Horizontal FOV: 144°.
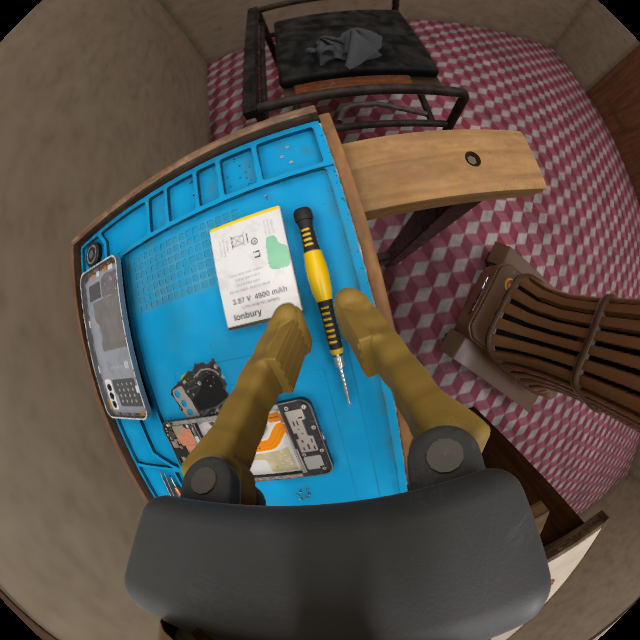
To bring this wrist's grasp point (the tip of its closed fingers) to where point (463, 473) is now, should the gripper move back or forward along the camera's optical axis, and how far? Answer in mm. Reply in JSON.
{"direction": "back", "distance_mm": 93}

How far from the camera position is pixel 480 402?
0.895m

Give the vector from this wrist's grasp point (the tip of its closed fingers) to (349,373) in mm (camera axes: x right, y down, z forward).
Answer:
(20, 39, 45)

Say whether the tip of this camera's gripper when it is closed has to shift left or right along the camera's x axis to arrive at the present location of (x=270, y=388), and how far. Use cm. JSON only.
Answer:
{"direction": "left", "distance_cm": 2.2}

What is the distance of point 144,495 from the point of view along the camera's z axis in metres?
0.213

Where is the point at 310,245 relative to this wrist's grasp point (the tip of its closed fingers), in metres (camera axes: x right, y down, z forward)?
(-0.008, -0.049, 0.028)

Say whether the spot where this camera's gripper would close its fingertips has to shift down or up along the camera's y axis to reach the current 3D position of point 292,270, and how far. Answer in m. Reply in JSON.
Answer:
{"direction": "up", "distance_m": 0.034}

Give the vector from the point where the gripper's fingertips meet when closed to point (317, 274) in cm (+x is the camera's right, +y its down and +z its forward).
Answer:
(-0.3, -2.9, 2.7)

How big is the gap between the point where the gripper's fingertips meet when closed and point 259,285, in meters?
0.067

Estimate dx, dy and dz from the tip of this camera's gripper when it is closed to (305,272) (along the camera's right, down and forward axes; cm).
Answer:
(-1.2, -3.3, 4.2)

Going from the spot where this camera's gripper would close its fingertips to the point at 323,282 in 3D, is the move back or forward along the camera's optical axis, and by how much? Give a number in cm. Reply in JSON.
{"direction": "forward", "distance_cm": 2.8}

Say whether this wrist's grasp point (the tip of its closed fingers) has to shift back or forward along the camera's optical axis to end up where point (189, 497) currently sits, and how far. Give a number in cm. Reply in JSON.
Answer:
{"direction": "back", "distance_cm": 8.3}

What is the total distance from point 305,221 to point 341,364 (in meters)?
0.100

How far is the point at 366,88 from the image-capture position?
0.352m

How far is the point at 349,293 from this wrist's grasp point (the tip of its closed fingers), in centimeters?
2.4

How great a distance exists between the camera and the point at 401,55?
0.381m

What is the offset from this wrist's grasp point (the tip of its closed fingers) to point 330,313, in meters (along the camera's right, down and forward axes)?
(0.006, -0.004, 0.032)

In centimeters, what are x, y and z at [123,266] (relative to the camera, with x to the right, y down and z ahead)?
(-19.4, -5.3, 19.7)

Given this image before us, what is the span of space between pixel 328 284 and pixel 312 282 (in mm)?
11
